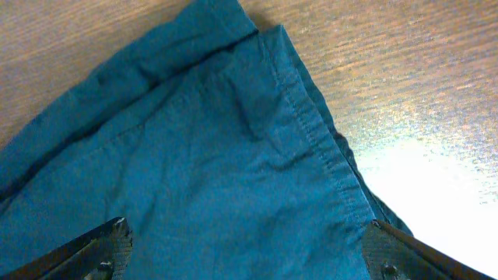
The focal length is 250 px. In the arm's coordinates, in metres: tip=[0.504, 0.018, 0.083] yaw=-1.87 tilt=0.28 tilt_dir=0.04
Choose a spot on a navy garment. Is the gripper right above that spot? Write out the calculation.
Navy garment: at (191, 145)
Spot straight below the gripper: (257, 173)
Gap right in the picture ≈ -0.045 m
Gap up in the picture ≈ 0.018 m
Picture right, in the arm's axes = (cos(yaw), sin(yaw)) = (cos(-1.87), sin(-1.87)) = (-0.295, -0.956)
Picture up, in the arm's axes = (-sin(yaw), cos(yaw)) = (0.956, -0.295)
Move = gap right × picture right + gap up × picture up = -0.045 × (-0.295, -0.956) + 0.018 × (0.956, -0.295) = (0.030, 0.038) m
New position = tip + move = (0.504, 0.018) + (0.030, 0.038) = (0.534, 0.056) m
Length of the move = √(0.030² + 0.038²) = 0.048 m
Lined up (within 0.02 m)? 0.048 ≥ 0.02, so no
